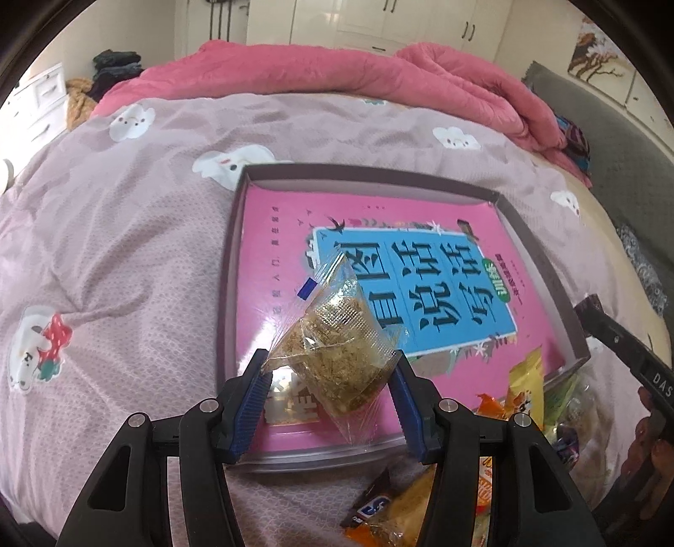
The mauve bedspread at x=126, y=274 is how far from the camera?
Answer:
6.2 in
In this picture, how far from the camera is the grey tray at x=366, y=179?
Answer:
9.3 in
distance from camera to the spot at pixel x=427, y=315?
Answer:
7.1 in
Measure how far the grey tray at x=366, y=179 and the spot at pixel x=290, y=290 are from each other.
Answer:
5.5 in
